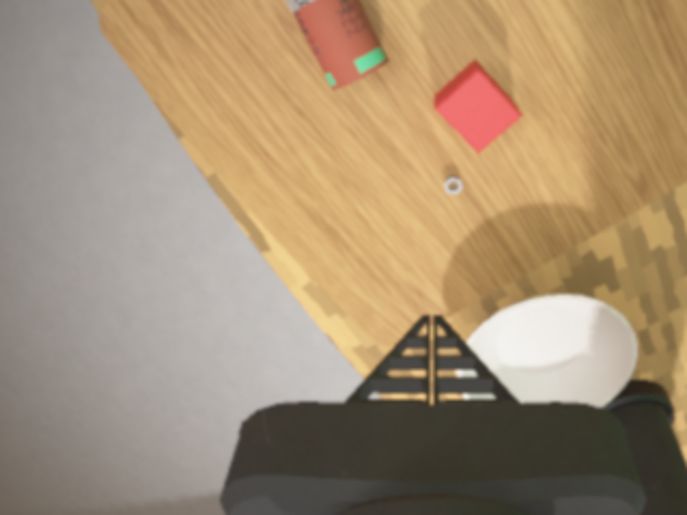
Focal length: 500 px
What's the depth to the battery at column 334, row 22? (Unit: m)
Its depth is about 0.221 meters.
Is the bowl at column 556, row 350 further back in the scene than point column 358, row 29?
Yes
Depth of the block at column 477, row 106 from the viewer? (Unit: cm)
23.0 centimeters from the camera.
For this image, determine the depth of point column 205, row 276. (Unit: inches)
Estimated at 50.3 inches.
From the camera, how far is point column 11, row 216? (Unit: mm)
That's 1305 millimeters.
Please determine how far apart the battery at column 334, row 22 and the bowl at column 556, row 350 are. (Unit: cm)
It's about 26.8 centimeters.
